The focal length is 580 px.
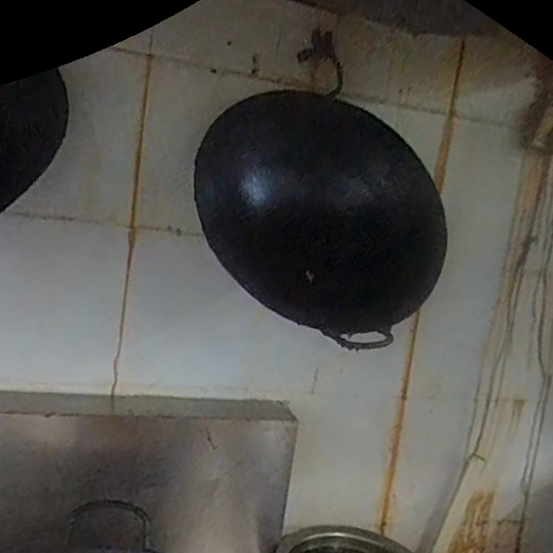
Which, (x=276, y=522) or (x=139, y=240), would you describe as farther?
(x=276, y=522)

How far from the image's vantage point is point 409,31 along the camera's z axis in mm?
1159

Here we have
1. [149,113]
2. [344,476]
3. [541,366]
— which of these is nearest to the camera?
[149,113]

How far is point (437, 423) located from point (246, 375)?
0.60 meters

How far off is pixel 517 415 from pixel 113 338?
1.21 metres

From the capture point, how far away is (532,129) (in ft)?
4.99

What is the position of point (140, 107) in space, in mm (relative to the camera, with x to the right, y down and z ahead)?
(-246, -306, 1058)

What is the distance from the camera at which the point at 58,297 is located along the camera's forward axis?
1.10 metres

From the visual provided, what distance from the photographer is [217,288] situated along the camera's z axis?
3.796ft

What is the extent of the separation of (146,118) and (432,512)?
1241mm

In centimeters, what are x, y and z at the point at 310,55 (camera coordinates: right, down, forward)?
(6.6, -43.2, 114.3)

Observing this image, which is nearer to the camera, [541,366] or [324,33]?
[324,33]

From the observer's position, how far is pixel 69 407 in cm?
109.7

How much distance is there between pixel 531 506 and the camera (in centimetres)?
168.7

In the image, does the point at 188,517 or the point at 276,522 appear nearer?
the point at 188,517

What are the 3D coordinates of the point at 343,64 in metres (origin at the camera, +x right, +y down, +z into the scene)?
(0.132, -0.418, 1.152)

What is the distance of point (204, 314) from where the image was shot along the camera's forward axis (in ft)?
3.90

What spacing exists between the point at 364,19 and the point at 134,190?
54.6 centimetres

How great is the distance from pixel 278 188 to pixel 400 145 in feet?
0.85

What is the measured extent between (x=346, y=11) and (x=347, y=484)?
1049mm

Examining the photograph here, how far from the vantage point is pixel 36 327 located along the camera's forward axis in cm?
109.8

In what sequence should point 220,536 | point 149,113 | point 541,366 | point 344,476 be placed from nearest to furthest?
point 149,113, point 220,536, point 344,476, point 541,366

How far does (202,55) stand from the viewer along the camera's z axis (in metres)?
1.07
